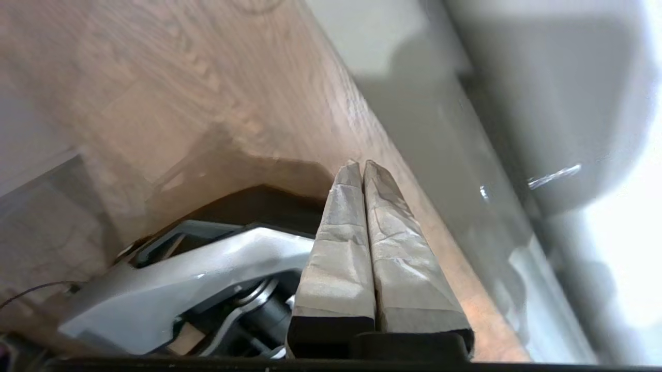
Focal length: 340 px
- true distance the spot at (506,61) to the spot at (538,107): 120 mm
- true distance the spot at (58,226) to the spot at (205,142): 485 mm
- true distance the spot at (30,248) to the spot at (516,69): 1258 mm
- front-most of the spot at (205,142), the spot at (506,61): the spot at (506,61)
